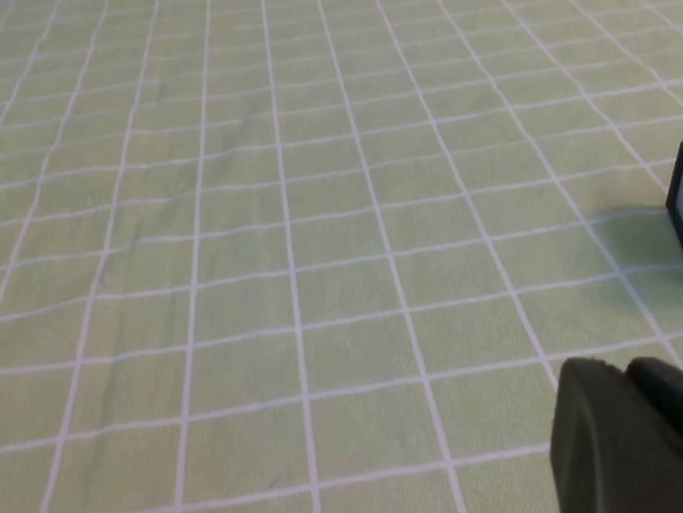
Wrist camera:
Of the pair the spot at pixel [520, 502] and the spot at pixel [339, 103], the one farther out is the spot at pixel [339, 103].
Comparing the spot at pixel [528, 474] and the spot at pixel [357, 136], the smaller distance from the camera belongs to the spot at pixel [528, 474].
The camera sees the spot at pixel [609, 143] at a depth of 403 mm.
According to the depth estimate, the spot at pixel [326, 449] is 271 mm from the camera.
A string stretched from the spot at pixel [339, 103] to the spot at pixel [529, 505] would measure 327 mm.
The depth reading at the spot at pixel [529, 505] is 240 mm.
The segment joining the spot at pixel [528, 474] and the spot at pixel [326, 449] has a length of 76 mm.
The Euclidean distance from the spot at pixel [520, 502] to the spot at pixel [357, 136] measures 272 mm.
